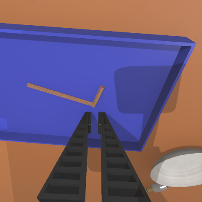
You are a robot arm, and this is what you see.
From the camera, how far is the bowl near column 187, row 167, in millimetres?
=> The camera is 217 mm from the bowl near column 187, row 167.
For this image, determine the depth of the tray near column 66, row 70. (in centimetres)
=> The camera is 12.0 cm from the tray near column 66, row 70.
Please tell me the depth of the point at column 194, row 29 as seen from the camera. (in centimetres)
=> 10.6 cm or so.
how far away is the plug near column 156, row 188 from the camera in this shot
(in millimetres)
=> The camera is 250 mm from the plug near column 156, row 188.
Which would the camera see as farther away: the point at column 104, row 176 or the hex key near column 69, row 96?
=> The hex key near column 69, row 96.
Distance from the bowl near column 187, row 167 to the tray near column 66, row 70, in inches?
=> Just about 8.5 in.
